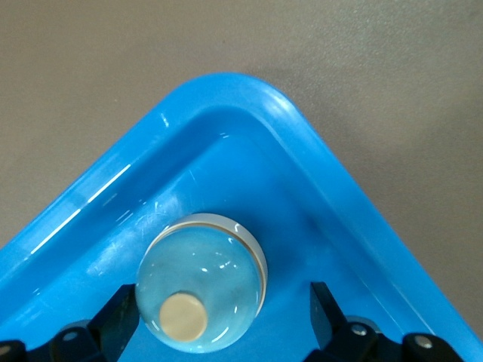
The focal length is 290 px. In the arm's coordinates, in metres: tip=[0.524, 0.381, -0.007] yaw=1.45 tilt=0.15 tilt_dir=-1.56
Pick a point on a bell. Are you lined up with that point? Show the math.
Bell: at (201, 290)
Where the gripper would land: (223, 288)
Error right in the image ≈ 0.000 m
Error up in the image ≈ 0.022 m
Image right, in the arm's axes = (cos(yaw), sin(yaw)) = (cos(1.45), sin(1.45)) = (0.121, 0.993)
Image up, in the arm's axes = (-sin(yaw), cos(yaw)) = (-0.993, 0.121)
Move = error right · image right + error up · image up = 0.000 · (0.121, 0.993) + 0.022 · (-0.993, 0.121) = (-0.022, 0.003) m
New position = tip + move = (0.524, 0.381) + (-0.022, 0.003) = (0.502, 0.384) m
Length of the move = √((-0.022)² + 0.003²) = 0.022 m
Lined up (within 0.02 m)? 0.022 ≥ 0.02, so no
